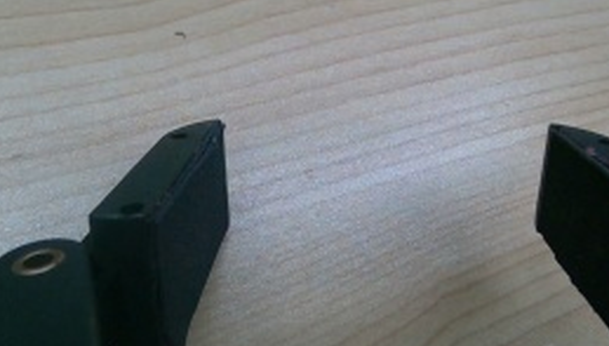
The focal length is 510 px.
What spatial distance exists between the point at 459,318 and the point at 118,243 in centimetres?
7.2

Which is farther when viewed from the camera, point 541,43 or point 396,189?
point 541,43

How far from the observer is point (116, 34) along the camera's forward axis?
0.12 metres

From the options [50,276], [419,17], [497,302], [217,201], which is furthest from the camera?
[419,17]

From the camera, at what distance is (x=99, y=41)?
12.4cm

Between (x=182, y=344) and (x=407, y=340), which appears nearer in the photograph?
(x=182, y=344)

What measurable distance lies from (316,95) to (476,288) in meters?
0.06

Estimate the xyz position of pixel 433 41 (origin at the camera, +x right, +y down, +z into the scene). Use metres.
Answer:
(0.037, -0.038, 0.142)

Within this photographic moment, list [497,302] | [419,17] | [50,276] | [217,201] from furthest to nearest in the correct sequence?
[419,17] > [497,302] > [217,201] > [50,276]

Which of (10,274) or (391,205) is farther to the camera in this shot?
(391,205)

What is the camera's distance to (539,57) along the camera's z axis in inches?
5.75

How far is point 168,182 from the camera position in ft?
0.24

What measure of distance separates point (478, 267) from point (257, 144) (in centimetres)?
5.7

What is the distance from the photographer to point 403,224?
0.376ft

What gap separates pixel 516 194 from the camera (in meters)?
0.12

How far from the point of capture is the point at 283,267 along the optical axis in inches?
4.19

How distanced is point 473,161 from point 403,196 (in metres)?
0.02

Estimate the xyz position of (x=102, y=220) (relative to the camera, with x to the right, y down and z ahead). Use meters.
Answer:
(-0.025, 0.006, 0.066)

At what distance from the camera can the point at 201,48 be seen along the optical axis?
12.8 cm

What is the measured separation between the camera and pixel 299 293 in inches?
4.11

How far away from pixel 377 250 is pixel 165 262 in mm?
55

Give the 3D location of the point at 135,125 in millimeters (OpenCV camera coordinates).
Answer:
(-37, -11, 115)
